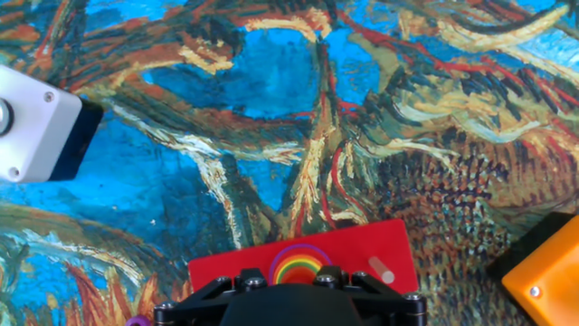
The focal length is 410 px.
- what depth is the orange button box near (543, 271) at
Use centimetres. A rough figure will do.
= 27
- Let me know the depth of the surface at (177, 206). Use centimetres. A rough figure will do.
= 34
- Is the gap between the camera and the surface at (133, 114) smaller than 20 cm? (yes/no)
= No.
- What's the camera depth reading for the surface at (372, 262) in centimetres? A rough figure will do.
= 32
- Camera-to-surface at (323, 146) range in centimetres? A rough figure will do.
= 34
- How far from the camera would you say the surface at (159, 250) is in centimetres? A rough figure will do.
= 34
